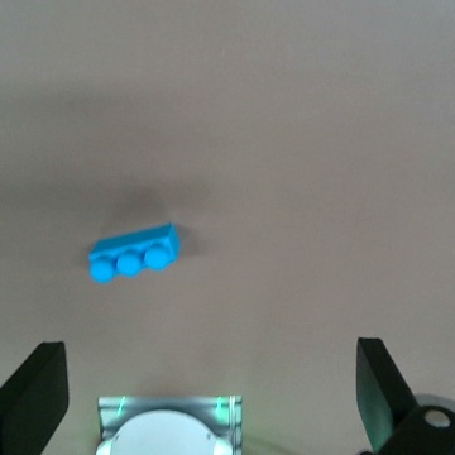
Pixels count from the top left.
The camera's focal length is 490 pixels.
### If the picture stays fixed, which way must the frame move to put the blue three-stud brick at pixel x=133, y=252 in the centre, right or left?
Left.

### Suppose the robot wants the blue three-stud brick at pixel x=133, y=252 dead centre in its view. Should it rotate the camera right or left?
Left.

